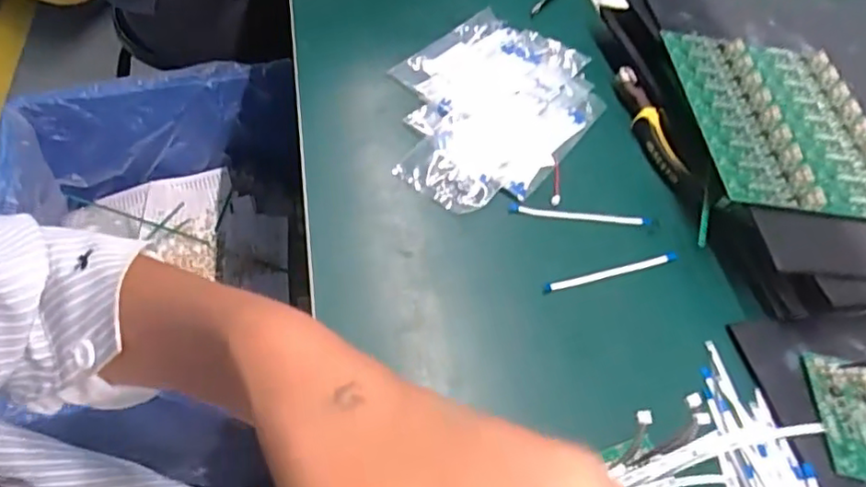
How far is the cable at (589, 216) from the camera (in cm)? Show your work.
Endpoints: (508, 208), (650, 224)
Physical size ≈ 11.9 cm
Size in the image = √((650 − 508)² + (224 − 208)²) = 143 px
Focal length ≈ 620 px
Distance = focal length × physical size ÷ size in the image = 620 × 11.9 ÷ 143 = 51.6 cm
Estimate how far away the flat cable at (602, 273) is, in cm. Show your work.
Endpoints: (543, 290), (677, 256)
Physical size ≈ 10.6 cm
Size in the image = √((677 − 543)² + (290 − 256)²) = 138 px
Distance = focal length × physical size ÷ size in the image = 620 × 10.6 ÷ 138 = 47.6 cm
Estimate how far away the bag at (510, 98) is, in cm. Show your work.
Endpoints: (406, 117), (599, 116)
Physical size ≈ 18.0 cm
Size in the image = √((599 − 406)² + (117 − 116)²) = 193 px
Distance = focal length × physical size ÷ size in the image = 620 × 18.0 ÷ 193 = 57.8 cm
